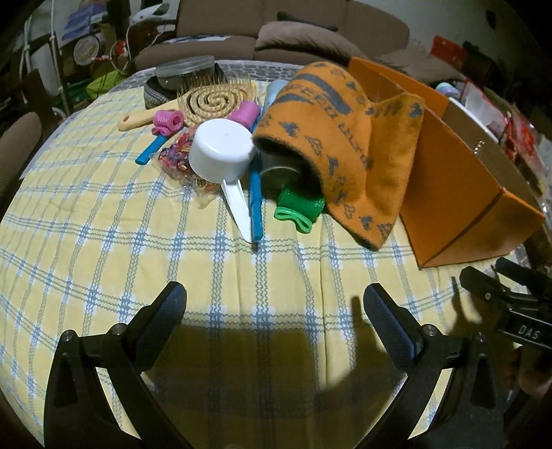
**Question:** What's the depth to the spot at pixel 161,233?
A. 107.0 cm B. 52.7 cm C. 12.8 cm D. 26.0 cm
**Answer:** C.

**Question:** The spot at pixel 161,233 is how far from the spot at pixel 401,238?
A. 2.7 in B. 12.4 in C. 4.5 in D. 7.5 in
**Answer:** D.

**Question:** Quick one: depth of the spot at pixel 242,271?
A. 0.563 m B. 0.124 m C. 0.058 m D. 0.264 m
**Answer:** B.

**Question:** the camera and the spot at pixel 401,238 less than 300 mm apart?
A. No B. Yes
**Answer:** B.

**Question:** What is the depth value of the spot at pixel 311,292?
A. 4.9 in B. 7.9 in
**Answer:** A.

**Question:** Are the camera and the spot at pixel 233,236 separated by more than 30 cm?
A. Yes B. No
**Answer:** B.

